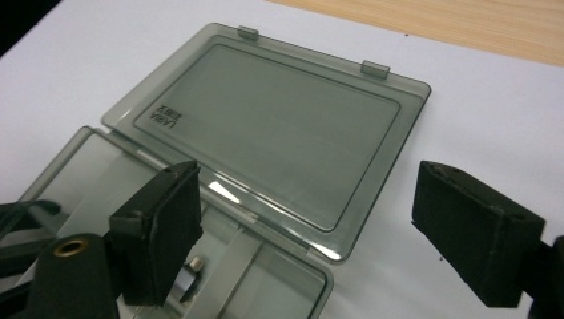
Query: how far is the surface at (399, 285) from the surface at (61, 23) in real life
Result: 433 mm
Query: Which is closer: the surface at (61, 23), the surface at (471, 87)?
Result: The surface at (471, 87)
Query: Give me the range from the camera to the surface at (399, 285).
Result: 157 mm
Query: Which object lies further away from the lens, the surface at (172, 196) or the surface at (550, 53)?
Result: The surface at (550, 53)
